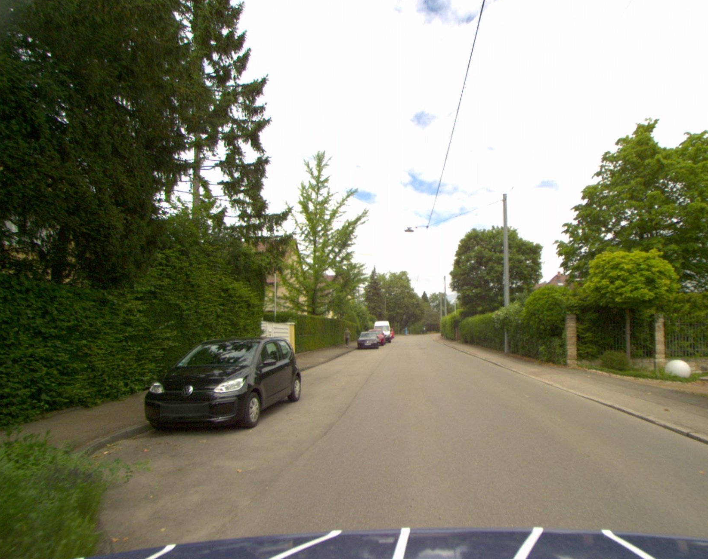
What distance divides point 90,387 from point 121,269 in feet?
7.59

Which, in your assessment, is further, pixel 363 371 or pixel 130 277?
pixel 363 371

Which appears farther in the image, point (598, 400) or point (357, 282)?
point (357, 282)

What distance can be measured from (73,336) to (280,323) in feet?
48.0

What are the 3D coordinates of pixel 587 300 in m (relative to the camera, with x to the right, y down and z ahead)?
(8.78, 0.74, 13.60)

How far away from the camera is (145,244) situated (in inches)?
364

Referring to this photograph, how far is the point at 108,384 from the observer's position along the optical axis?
8488 mm

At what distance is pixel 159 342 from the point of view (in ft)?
31.9

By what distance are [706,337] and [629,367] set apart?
4395 mm

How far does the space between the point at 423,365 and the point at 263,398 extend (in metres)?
11.1

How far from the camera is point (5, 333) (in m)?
6.41

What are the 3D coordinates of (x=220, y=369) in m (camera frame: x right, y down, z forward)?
(-2.59, 1.84, 8.11)

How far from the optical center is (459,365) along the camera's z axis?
640 inches

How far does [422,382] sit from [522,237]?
2927cm

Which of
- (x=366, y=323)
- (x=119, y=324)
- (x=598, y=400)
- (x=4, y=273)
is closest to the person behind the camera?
(x=4, y=273)

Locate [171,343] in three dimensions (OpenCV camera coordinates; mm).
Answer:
(-4505, 1680, 10571)

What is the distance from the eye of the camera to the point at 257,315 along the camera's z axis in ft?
52.1

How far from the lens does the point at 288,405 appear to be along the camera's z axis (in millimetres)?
8493

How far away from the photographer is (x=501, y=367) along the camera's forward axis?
1540cm

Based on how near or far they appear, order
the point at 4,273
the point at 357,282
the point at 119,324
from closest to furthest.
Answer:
the point at 4,273, the point at 119,324, the point at 357,282

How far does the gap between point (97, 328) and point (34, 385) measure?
168cm

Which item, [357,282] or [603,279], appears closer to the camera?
[603,279]

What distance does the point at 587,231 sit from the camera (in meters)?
17.0
